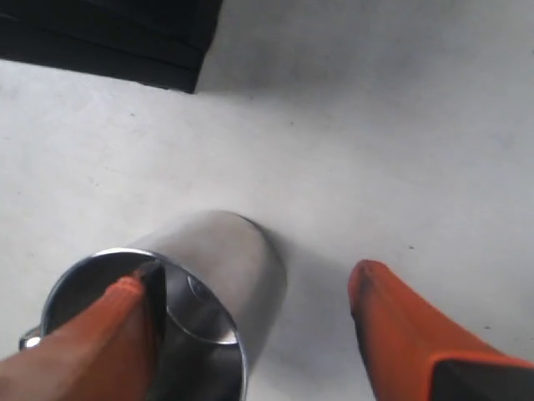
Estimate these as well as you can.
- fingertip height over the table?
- 3.5 in
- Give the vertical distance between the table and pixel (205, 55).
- 0.0 in
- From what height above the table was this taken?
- 7.9 in
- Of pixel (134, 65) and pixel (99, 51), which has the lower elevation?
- Pixel (134, 65)
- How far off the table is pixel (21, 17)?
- 4.3 in
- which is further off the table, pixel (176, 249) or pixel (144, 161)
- Pixel (176, 249)
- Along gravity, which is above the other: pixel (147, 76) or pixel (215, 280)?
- Pixel (215, 280)
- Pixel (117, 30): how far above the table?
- 2.8 in
